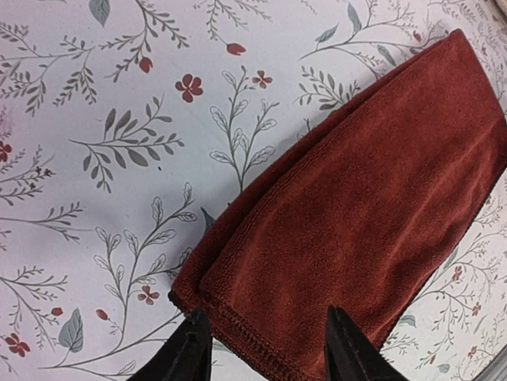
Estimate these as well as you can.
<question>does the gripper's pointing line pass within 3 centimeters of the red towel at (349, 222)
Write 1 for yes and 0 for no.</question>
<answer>0</answer>
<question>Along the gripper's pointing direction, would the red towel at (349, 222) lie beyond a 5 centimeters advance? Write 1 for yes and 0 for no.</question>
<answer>1</answer>
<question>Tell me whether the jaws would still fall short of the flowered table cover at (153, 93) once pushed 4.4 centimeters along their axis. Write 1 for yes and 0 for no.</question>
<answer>1</answer>
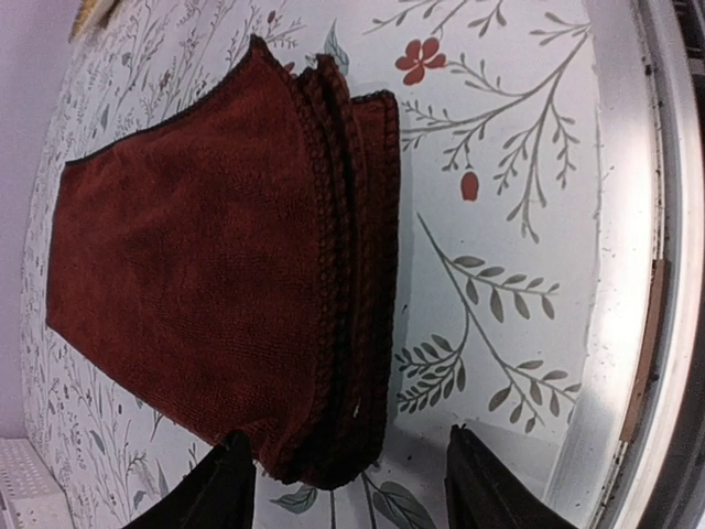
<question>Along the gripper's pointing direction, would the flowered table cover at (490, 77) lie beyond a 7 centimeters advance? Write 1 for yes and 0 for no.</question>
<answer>0</answer>
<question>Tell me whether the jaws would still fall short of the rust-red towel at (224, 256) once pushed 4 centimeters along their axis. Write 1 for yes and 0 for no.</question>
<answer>1</answer>
